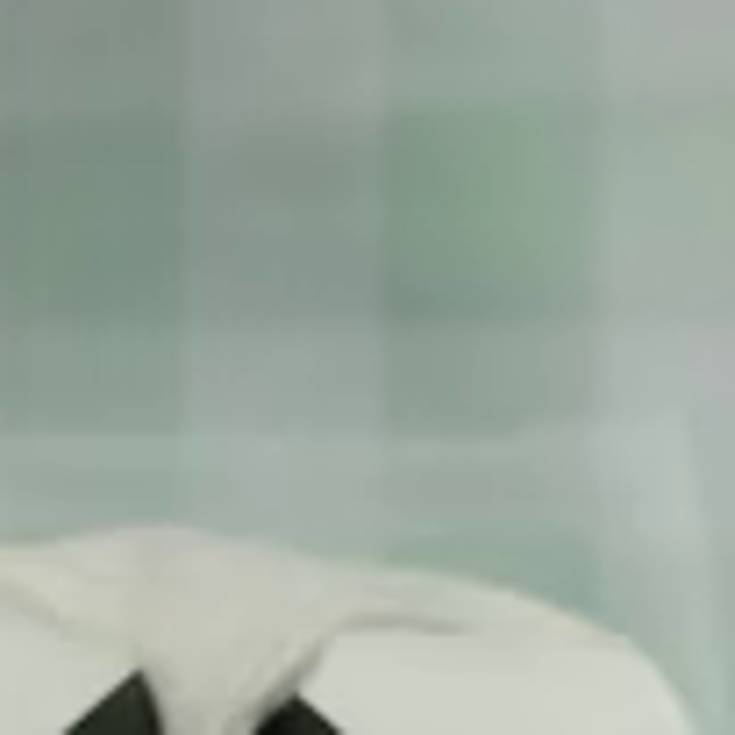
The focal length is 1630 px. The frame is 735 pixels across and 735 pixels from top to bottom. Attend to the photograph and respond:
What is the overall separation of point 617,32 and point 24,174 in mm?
116

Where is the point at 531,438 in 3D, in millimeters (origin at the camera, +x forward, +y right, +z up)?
(299, 29, -13)

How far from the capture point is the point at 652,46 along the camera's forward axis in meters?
0.291

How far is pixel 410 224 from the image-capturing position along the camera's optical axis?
0.303m

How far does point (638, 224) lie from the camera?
11.53 inches

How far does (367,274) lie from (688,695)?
0.309ft

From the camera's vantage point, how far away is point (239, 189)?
0.310 m

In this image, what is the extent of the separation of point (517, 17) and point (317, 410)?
0.080 metres

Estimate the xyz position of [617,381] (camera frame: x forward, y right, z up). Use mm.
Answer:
(295, 44, -3)

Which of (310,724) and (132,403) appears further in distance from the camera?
(132,403)

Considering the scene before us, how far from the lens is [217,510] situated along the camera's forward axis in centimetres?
31.5

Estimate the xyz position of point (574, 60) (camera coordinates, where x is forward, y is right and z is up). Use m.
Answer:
(0.294, 0.036, 0.054)

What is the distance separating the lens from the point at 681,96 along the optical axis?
290 mm

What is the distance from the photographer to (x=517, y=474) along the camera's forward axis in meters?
0.300

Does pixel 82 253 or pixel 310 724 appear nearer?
pixel 310 724

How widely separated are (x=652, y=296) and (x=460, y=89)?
5.0 centimetres

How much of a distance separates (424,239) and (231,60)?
5.0 cm

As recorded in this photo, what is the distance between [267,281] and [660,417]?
0.076 metres

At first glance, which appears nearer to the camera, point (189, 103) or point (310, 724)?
point (310, 724)

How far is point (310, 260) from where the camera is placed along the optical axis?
12.11 inches

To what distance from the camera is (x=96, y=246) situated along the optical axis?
0.318 metres
